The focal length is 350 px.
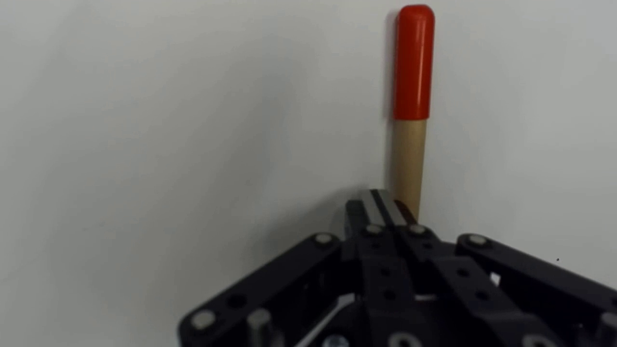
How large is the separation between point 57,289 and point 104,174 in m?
0.057

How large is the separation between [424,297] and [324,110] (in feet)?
0.298

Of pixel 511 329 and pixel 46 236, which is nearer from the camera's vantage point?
pixel 511 329

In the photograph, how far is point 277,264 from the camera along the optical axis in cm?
10.8

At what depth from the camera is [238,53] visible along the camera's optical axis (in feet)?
0.484

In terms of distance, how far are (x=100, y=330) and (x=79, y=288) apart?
2.4 cm

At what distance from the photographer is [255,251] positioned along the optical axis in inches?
6.78

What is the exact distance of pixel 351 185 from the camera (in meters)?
0.174

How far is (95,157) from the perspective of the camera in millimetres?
145

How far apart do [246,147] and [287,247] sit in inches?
2.13

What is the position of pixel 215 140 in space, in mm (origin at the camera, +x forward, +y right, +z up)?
(154, -41, 14)

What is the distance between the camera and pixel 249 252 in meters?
0.172

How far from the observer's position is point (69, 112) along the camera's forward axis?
5.47 inches

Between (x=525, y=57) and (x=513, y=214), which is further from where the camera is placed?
(x=513, y=214)

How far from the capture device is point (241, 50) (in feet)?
0.484

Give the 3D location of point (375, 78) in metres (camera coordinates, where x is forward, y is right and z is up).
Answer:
(0.163, 0.031, 0.044)
